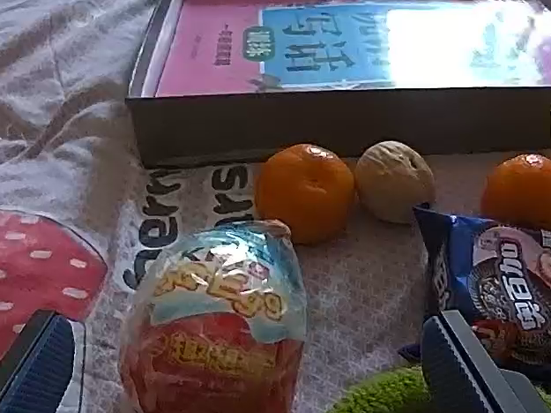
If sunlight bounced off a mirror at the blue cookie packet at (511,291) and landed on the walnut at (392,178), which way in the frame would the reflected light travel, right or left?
left
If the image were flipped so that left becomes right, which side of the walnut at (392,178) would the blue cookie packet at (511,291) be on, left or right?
left
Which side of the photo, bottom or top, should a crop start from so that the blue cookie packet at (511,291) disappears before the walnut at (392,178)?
bottom
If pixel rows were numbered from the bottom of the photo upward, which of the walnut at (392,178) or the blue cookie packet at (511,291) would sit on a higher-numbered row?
the walnut
